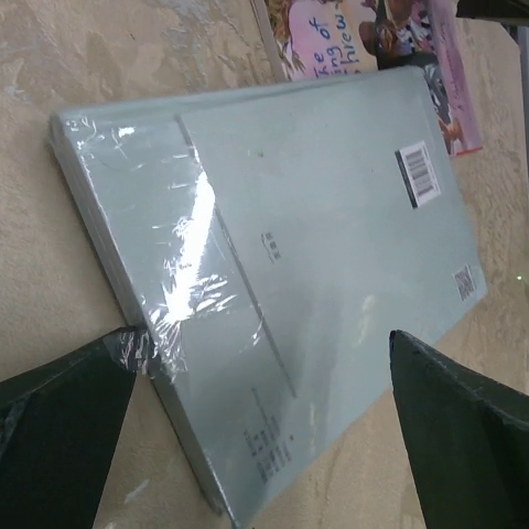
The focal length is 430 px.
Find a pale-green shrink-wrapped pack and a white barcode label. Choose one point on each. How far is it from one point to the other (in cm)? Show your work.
Pale-green shrink-wrapped pack: pixel (312, 254), depth ≈ 17.6 cm
White barcode label: pixel (421, 176), depth ≈ 23.8 cm
Offset in the image plane ≈ 7.9 cm
Depth offset = 23.8 − 17.6 = 6.2 cm
Distance = √(offset in the image plane² + depth offset²) = √(7.9² + 6.2²) = 10.0 cm
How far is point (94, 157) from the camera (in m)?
0.131
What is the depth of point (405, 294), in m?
0.210
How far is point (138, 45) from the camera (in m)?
0.173
